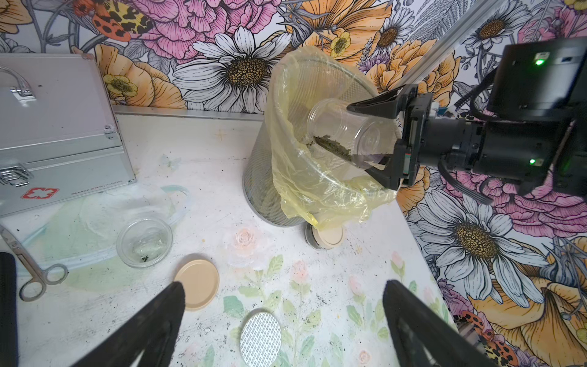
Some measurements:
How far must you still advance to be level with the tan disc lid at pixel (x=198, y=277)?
20.5 cm.
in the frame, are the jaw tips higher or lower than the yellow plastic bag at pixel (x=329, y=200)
Lower.
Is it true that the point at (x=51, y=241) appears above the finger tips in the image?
Yes.
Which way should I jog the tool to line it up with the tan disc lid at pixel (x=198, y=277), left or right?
Left.
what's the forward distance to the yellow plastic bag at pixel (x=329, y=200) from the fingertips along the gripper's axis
17.9 cm.
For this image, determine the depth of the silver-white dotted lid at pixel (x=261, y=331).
39.4 cm.
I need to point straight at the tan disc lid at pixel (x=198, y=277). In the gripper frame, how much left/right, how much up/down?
Left by 16.7 cm, then down by 24.5 cm.
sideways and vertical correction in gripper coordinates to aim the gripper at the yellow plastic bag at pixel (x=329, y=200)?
Right by 5.8 cm, then down by 6.8 cm.
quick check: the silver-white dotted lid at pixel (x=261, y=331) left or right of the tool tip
Left.
